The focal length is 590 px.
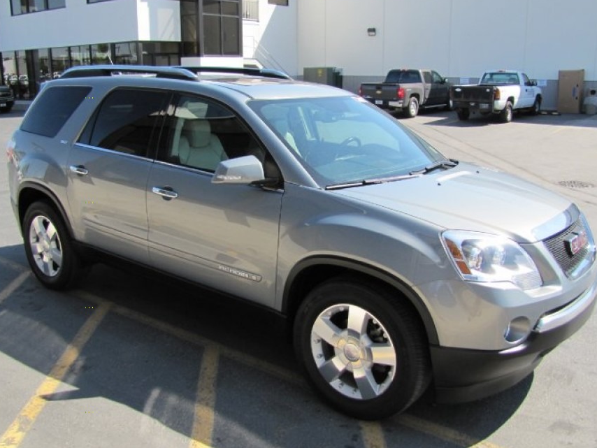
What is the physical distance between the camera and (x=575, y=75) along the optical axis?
24.7 m

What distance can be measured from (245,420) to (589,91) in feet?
85.4

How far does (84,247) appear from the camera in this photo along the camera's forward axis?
4831 mm

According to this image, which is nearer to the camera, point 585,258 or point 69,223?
point 585,258

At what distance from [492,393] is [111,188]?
119 inches

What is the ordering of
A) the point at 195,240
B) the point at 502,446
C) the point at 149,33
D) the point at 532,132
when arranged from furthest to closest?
the point at 149,33 → the point at 532,132 → the point at 195,240 → the point at 502,446

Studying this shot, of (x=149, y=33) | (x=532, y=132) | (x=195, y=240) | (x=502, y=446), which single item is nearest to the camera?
(x=502, y=446)

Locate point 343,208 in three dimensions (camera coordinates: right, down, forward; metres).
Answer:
(0.25, -0.08, 3.20)

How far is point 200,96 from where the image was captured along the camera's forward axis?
4.02 meters

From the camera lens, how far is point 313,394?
355cm

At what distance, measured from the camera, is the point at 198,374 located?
3800mm

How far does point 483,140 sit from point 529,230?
52.1ft

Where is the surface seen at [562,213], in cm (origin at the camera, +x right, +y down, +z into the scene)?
(155, -6, 344)

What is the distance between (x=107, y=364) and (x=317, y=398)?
1469mm

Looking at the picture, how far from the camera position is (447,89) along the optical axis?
26665 millimetres

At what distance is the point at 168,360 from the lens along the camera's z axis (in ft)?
13.1

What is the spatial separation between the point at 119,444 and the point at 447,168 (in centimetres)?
275

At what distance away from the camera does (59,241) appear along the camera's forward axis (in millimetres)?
5021

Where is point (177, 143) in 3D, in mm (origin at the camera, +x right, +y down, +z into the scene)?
(-849, -563, 4111)

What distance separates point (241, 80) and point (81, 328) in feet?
7.36

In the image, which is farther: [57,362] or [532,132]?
[532,132]

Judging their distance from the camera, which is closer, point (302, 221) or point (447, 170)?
point (302, 221)

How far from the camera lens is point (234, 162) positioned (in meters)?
3.39
